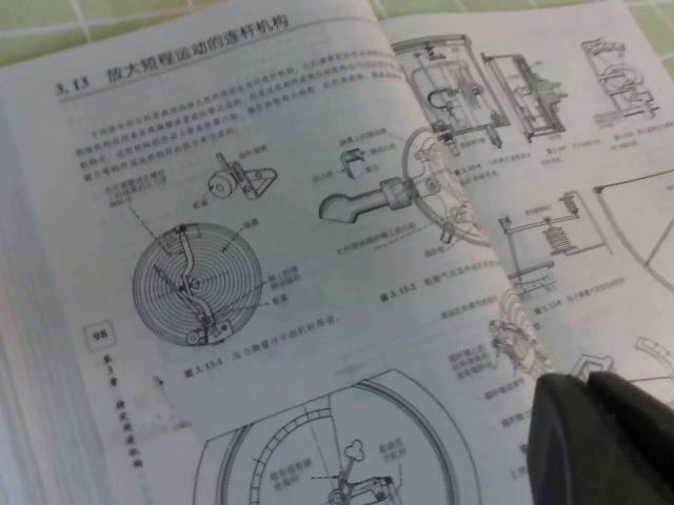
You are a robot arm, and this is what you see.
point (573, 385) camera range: 10.4 cm.
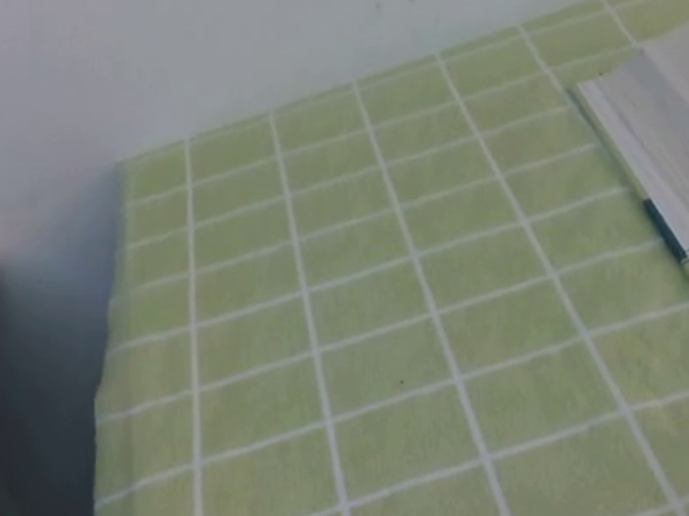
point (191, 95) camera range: 58.8 cm.
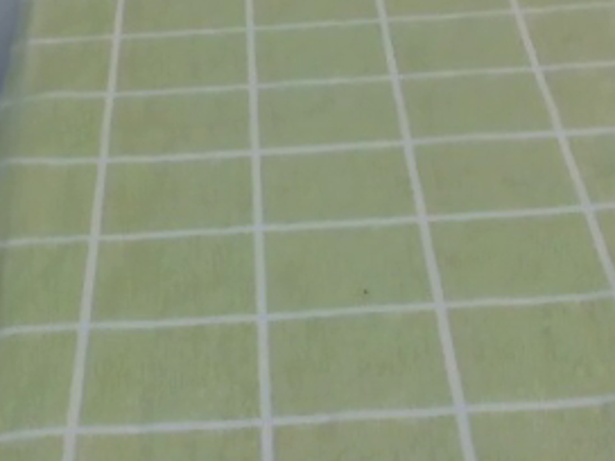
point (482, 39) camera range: 49.3 cm.
